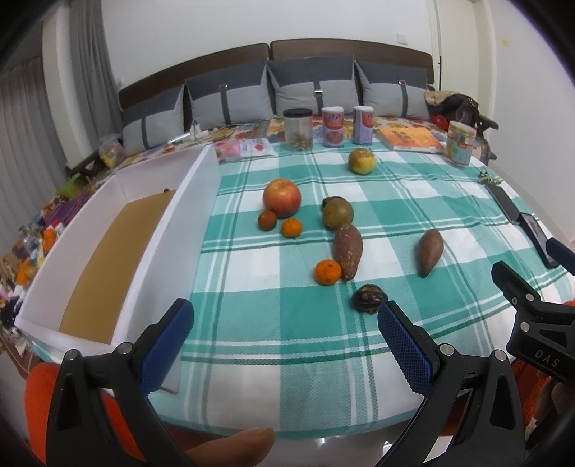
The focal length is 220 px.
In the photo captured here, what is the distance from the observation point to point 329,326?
230 millimetres

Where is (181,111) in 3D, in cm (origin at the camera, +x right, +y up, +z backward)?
(-71.6, 87.8, -124.3)

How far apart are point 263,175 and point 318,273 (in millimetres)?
324

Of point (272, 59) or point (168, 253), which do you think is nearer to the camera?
point (168, 253)

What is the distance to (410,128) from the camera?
624mm

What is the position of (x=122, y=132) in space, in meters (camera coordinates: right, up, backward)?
(-1.276, 0.825, -1.249)

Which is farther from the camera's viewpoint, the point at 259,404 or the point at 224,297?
the point at 224,297

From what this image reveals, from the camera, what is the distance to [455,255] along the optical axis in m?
0.27

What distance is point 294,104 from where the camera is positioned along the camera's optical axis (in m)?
1.20

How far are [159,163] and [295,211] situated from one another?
371mm

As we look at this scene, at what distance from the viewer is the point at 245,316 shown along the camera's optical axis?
0.822 ft

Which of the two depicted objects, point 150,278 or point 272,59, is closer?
point 150,278

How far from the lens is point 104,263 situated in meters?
0.34

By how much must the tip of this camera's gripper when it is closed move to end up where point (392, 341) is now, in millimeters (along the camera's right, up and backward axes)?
(51, -14, 43)

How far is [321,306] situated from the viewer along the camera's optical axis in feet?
0.82

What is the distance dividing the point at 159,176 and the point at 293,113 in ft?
1.30

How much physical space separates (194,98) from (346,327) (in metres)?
1.55

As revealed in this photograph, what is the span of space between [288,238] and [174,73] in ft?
5.41

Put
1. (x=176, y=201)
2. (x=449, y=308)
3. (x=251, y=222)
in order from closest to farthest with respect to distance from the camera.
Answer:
(x=449, y=308) < (x=176, y=201) < (x=251, y=222)

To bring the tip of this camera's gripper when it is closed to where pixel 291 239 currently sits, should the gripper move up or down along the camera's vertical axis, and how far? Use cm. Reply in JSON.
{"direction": "up", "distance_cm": 3.2}

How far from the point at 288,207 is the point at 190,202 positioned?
6.17 inches

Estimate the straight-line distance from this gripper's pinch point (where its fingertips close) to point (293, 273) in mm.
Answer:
161

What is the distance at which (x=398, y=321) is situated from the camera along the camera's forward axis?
0.09 m

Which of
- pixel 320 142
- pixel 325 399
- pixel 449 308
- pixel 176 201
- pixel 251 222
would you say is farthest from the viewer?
pixel 320 142

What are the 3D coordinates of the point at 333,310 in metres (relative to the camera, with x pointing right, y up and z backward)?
(0.057, -0.084, -0.243)

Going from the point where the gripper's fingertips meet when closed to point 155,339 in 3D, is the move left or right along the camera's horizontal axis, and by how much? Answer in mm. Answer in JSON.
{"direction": "left", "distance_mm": 51}

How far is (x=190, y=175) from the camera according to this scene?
0.34m
